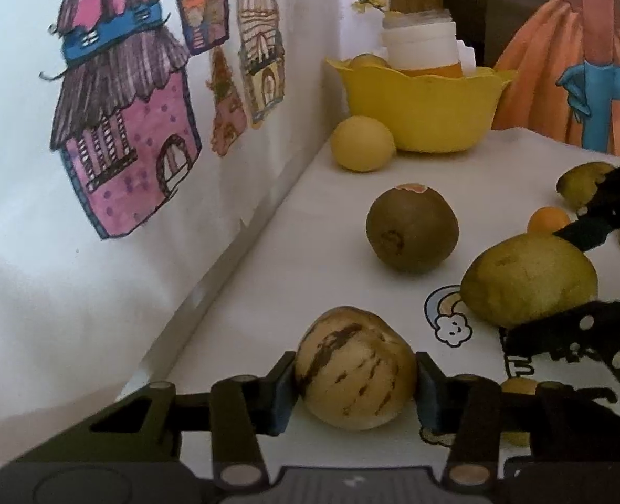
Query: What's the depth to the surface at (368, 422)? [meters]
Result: About 0.127 m.
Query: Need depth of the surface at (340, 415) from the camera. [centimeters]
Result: 12.6 cm, roughly.
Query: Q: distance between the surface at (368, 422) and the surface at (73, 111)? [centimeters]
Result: About 14.7 cm apart.
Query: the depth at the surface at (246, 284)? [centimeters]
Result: Estimated at 23.2 cm.
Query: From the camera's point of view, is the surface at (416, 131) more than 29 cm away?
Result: yes
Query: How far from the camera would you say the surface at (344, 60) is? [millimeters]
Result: I'd say 429 mm.
